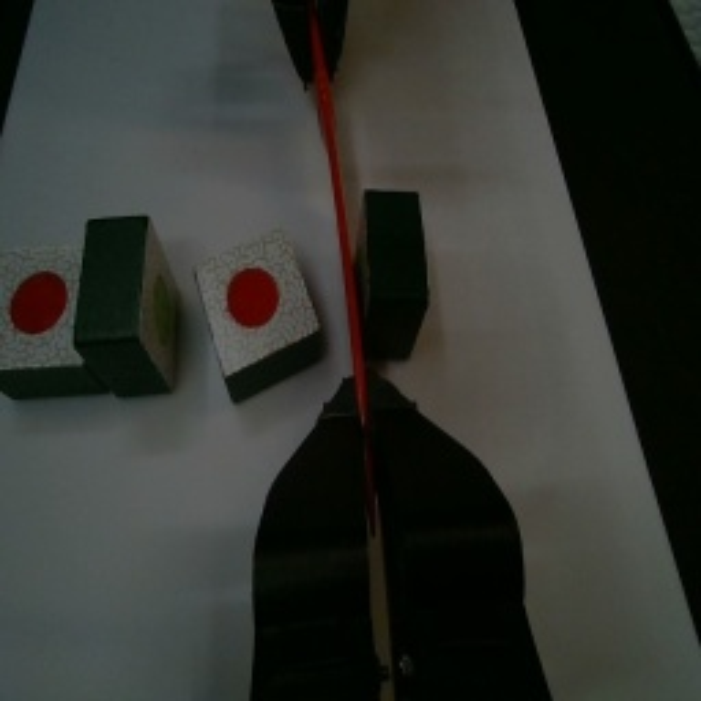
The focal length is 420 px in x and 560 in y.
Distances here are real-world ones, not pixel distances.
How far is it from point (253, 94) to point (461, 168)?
0.098 meters

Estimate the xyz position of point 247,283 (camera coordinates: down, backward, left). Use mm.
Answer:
(-19, -146, 36)

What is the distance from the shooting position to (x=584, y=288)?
171 millimetres

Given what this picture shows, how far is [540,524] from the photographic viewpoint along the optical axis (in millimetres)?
146

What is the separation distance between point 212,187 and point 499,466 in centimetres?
14.4

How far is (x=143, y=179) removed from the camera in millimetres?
179

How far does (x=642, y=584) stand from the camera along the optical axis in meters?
0.143

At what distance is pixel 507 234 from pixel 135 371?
0.147 meters

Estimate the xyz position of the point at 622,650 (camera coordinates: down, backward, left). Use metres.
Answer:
(0.073, -0.138, -0.090)

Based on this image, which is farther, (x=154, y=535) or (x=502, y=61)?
(x=502, y=61)

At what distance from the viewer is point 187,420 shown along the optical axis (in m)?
0.151

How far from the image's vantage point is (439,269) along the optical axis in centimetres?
17.1

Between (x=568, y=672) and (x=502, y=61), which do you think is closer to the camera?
(x=568, y=672)

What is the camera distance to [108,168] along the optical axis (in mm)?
179

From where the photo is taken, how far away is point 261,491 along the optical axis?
0.146 m

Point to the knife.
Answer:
(343, 220)

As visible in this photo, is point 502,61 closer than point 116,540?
No

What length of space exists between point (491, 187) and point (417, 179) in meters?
0.032

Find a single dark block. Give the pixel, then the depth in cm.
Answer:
(390, 269), 13.4 cm
